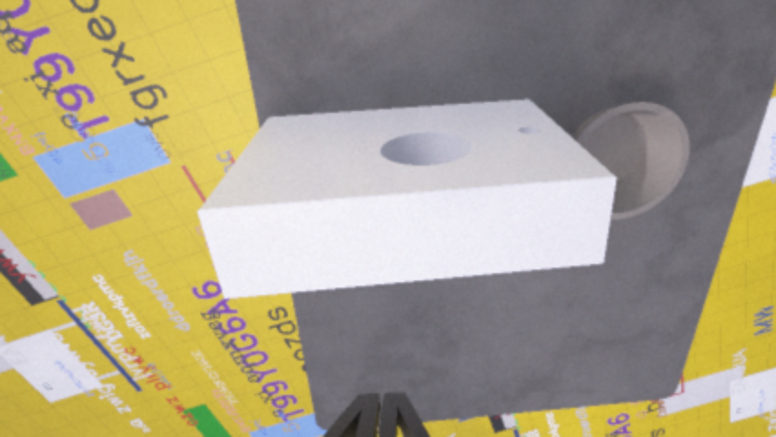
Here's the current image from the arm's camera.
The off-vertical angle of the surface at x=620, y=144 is 90°.
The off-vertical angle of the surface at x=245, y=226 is 90°.
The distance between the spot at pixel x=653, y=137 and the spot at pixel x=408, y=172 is 6.8 in.
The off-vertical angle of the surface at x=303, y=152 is 0°.
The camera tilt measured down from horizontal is 61°.
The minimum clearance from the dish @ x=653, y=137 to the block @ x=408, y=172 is 0.6 in.
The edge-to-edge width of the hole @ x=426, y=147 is 1.6 in.
